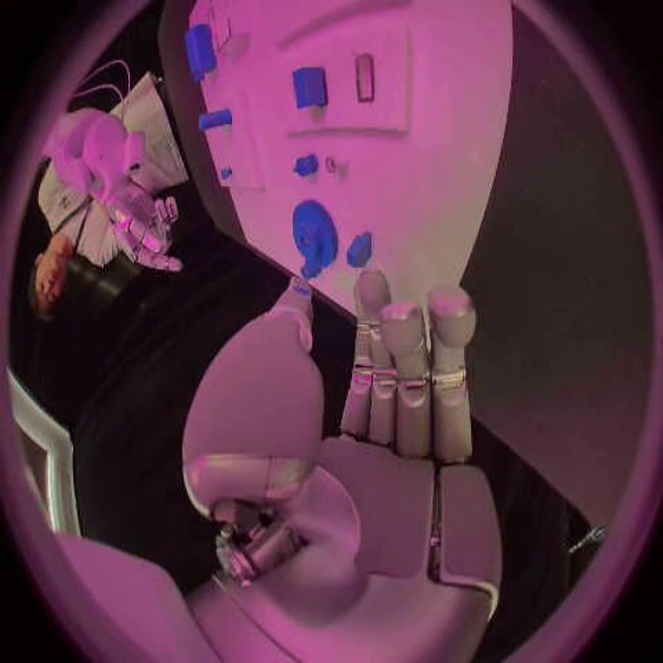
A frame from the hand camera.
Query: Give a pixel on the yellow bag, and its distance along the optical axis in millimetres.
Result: Not found.
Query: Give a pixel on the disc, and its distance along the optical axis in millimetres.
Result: (x=314, y=235), 173mm
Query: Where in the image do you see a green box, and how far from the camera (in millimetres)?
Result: Green box not found.
